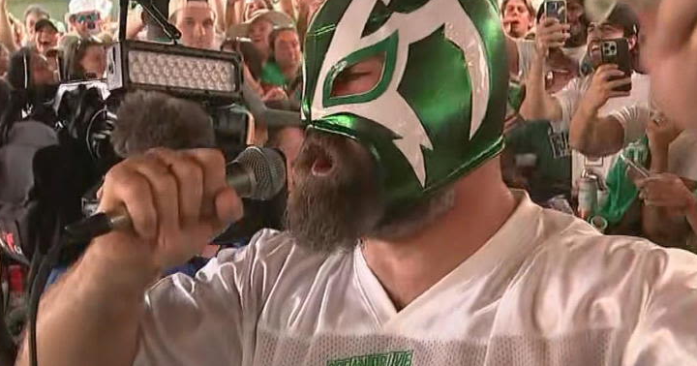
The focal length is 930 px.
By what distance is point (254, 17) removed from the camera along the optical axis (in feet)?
14.6

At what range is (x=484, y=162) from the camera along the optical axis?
1347mm

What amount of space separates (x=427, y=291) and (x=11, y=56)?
135 inches

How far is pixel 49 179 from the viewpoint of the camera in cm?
236

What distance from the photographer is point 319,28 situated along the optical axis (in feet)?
4.44

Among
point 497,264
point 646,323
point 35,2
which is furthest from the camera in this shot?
point 35,2

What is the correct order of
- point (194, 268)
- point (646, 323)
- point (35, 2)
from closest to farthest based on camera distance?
1. point (646, 323)
2. point (194, 268)
3. point (35, 2)

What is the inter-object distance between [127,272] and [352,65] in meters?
0.41

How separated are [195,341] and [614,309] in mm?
613

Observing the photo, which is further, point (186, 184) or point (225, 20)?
point (225, 20)

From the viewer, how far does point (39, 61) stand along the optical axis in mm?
3902

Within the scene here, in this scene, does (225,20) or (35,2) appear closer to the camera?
(225,20)

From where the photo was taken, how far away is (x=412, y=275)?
132 centimetres

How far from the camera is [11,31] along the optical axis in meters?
5.23

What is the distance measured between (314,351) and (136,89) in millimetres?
424

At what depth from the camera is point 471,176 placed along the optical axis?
1337 millimetres

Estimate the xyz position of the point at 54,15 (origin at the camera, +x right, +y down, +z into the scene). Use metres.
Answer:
(-1.91, -1.09, 6.22)

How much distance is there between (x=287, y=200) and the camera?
1347 millimetres

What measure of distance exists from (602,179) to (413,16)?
1.85 metres

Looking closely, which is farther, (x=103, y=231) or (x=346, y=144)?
(x=346, y=144)

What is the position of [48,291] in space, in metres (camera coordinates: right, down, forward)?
(-0.44, 0.16, 1.40)

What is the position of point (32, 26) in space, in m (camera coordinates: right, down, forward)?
(-1.81, -0.90, 5.49)

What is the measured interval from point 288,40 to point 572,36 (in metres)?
1.37
